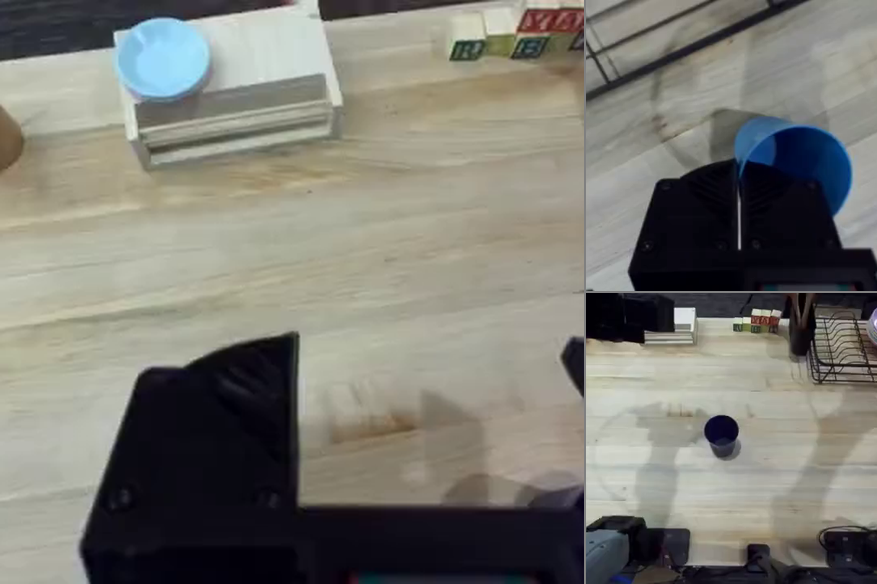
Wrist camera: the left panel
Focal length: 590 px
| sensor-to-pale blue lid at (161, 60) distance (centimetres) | 50.3 |
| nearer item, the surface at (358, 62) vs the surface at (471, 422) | surface at (471, 422) |
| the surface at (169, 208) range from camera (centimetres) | 53.4 |
